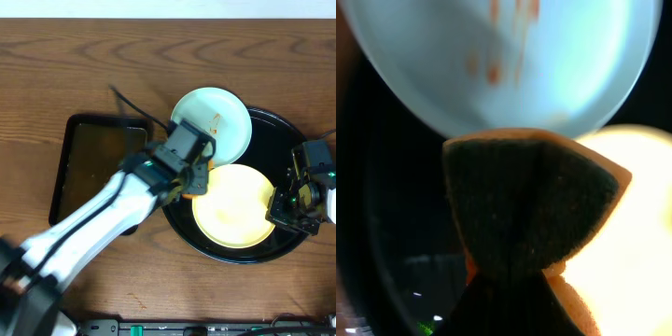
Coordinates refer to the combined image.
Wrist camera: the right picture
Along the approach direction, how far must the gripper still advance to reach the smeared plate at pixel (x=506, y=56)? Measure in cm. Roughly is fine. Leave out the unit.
12
